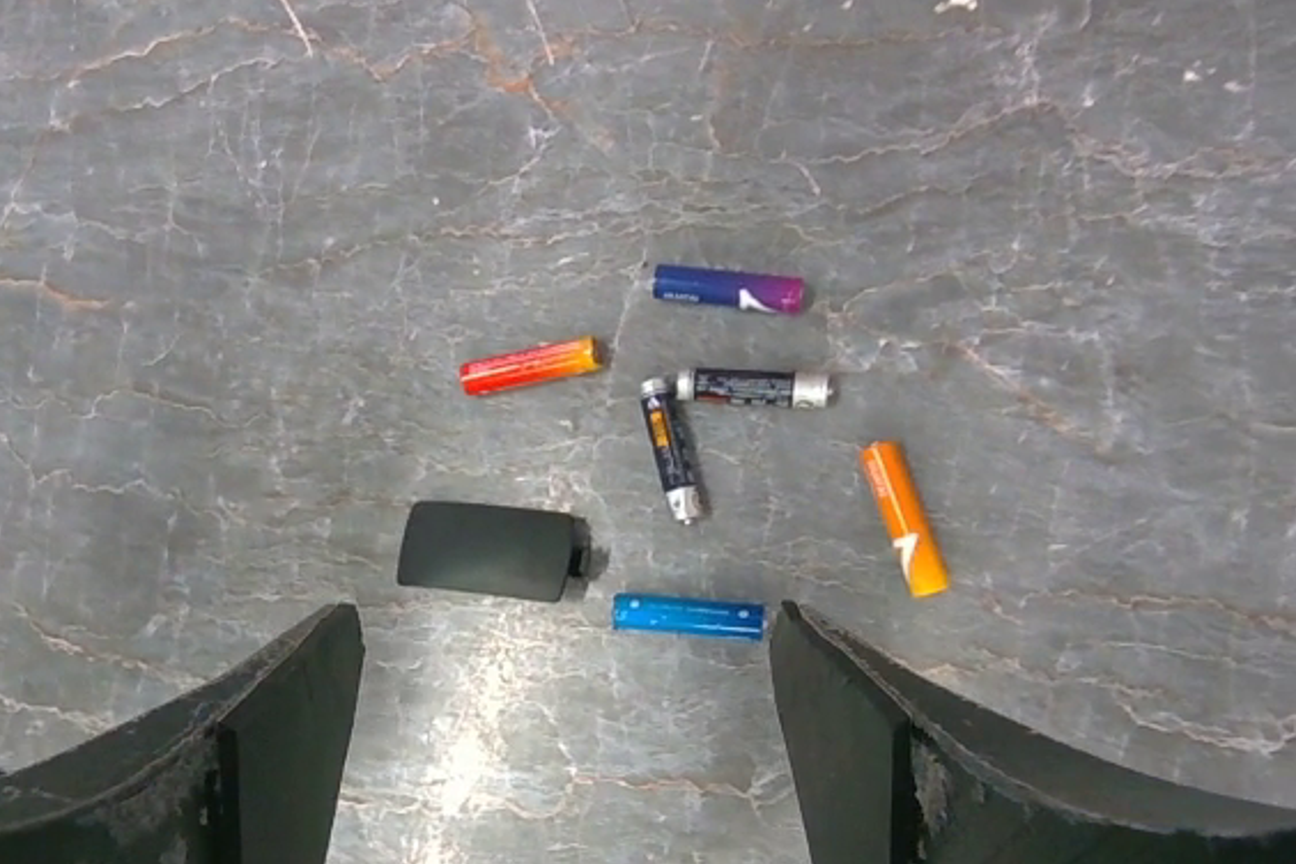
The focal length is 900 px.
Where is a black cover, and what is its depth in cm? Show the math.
Location: (465, 548)
Opposite edges: (487, 595), (497, 506)
Size in pixels = sqrt((497 - 487)^2 + (595 - 506)^2) = 90 px
Actual size: about 2.7 cm
Distance from the camera = focal length * actual size / size in pixels = 900 * 2.7 / 90 = 27.0 cm
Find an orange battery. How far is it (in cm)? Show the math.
Location: (888, 472)
Opposite edges: (876, 442), (933, 595)
Size in pixels = sqrt((933 - 876)^2 + (595 - 442)^2) = 163 px
Actual size: about 4.3 cm
Distance from the camera = focal length * actual size / size in pixels = 900 * 4.3 / 163 = 23.7 cm
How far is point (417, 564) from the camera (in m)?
0.28
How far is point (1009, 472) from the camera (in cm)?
24.3
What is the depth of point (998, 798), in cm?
7.5
